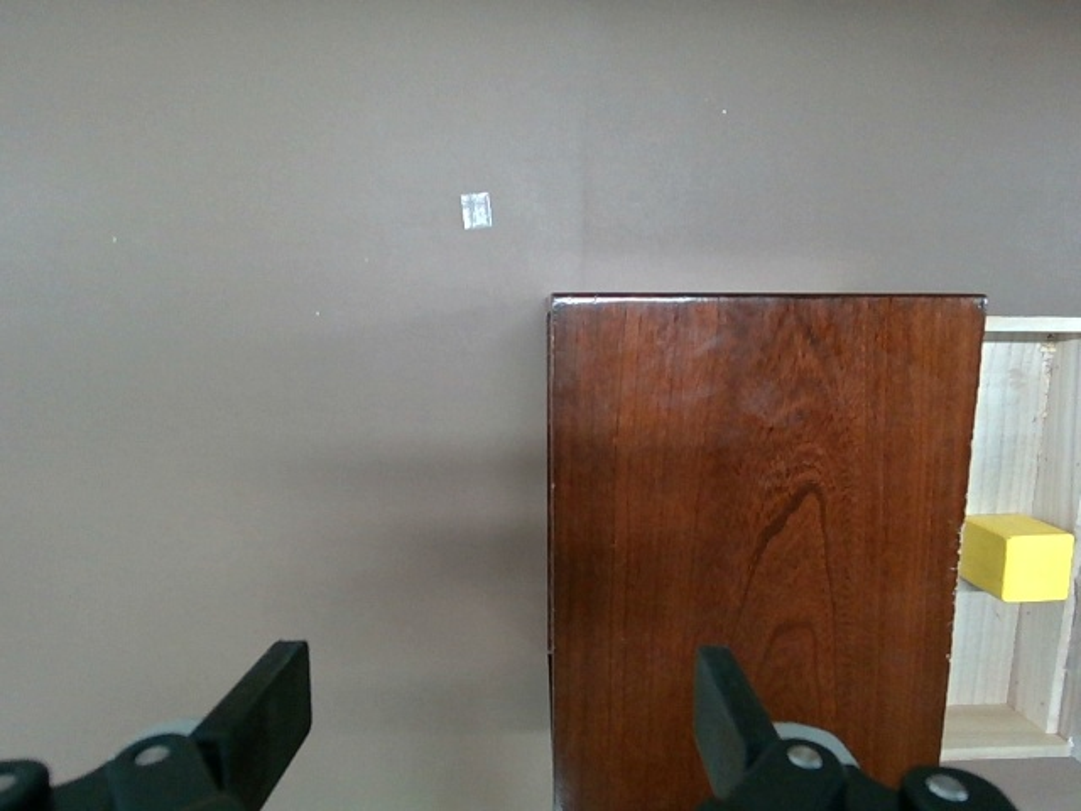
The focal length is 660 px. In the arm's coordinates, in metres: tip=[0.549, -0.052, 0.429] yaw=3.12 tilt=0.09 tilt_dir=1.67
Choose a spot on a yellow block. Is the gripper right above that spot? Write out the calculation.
Yellow block: pixel (1015, 556)
Where the gripper would land: (528, 394)
Error right in the picture ~ 0.340 m
Error up in the picture ~ -0.095 m
Picture right, in the arm's axes = (cos(yaw), sin(yaw)) = (cos(3.12), sin(3.12)) = (-1.000, 0.022)
Picture up, in the arm's axes = (-sin(yaw), cos(yaw)) = (-0.022, -1.000)
Move = error right * picture right + error up * picture up = 0.340 * (-1.000, 0.022) + (-0.095) * (-0.022, -1.000) = (-0.338, 0.102) m
New position = tip + move = (0.549, -0.052) + (-0.338, 0.102) = (0.211, 0.050) m
Length of the move = sqrt((-0.338)**2 + 0.102**2) = 0.353 m
Lined up (within 0.02 m)? 0.353 >= 0.02, so no
